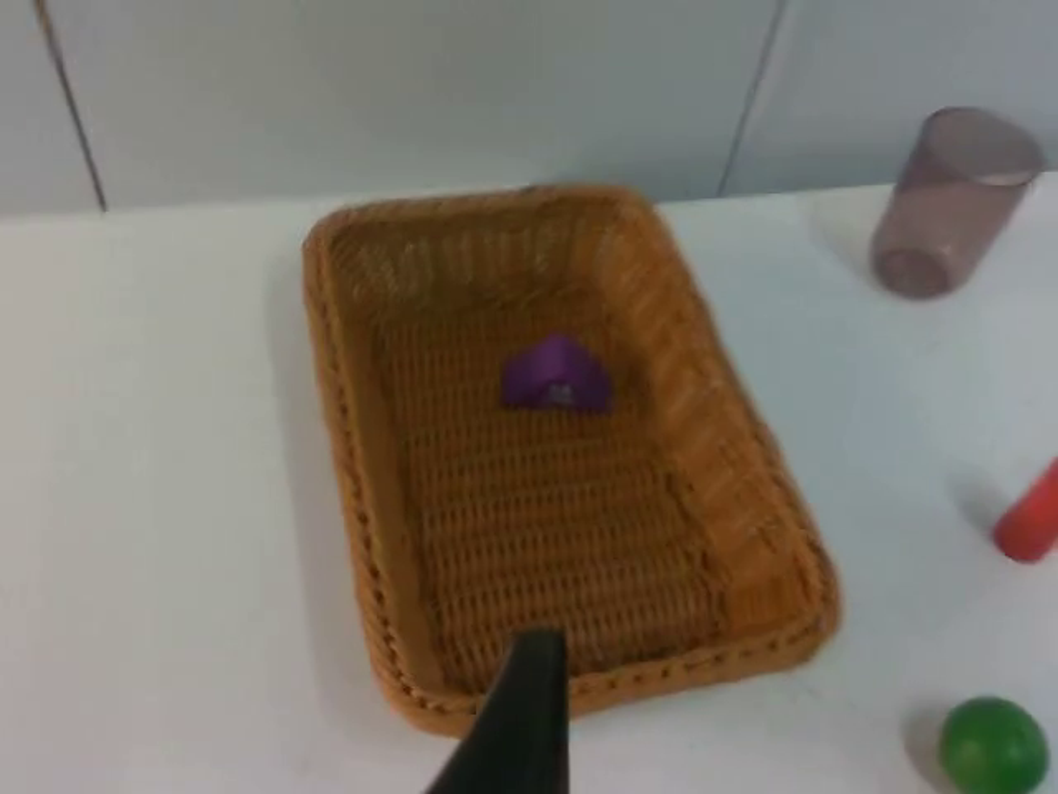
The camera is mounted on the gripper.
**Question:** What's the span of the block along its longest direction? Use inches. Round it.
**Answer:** 2 inches

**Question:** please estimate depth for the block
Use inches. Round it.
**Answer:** 22 inches

